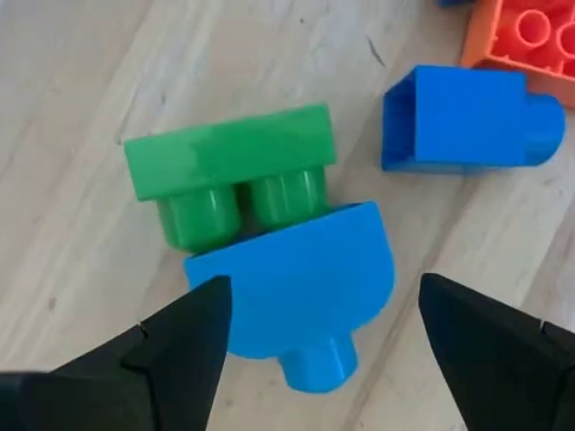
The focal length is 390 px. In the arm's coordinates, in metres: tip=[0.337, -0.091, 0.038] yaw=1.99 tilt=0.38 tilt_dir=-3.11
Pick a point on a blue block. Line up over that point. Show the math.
Blue block: pixel (309, 271)
Spot straight below the gripper: (313, 279)
Error right in the image ~ -0.001 m
Error up in the image ~ 0.003 m
Image right, in the arm's axes = (cos(yaw), sin(yaw)) = (cos(1.99), sin(1.99)) = (-0.407, 0.913)
Image up, in the arm's axes = (-sin(yaw), cos(yaw)) = (-0.913, -0.407)
Move = error right * image right + error up * image up = -0.001 * (-0.407, 0.913) + 0.003 * (-0.913, -0.407) = (-0.002, -0.002) m
Target = tip + move = (0.337, -0.091) + (-0.002, -0.002) = (0.335, -0.093) m
Distance to move = sqrt((-0.002)**2 + (-0.002)**2) = 0.003 m
Lined up already (within 0.02 m)? 0.003 < 0.02, so yes
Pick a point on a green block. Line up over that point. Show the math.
Green block: pixel (268, 151)
Spot straight below the gripper: (313, 279)
Error right in the image ~ -0.013 m
Error up in the image ~ 0.041 m
Image right, in the arm's axes = (cos(yaw), sin(yaw)) = (cos(1.99), sin(1.99)) = (-0.407, 0.913)
Image up, in the arm's axes = (-sin(yaw), cos(yaw)) = (-0.913, -0.407)
Move = error right * image right + error up * image up = -0.013 * (-0.407, 0.913) + 0.041 * (-0.913, -0.407) = (-0.032, -0.029) m
Target = tip + move = (0.337, -0.091) + (-0.032, -0.029) = (0.305, -0.120) m
Distance to move = sqrt((-0.032)**2 + (-0.029)**2) = 0.043 m
Lined up already (within 0.02 m)? 0.043 >= 0.02, so no
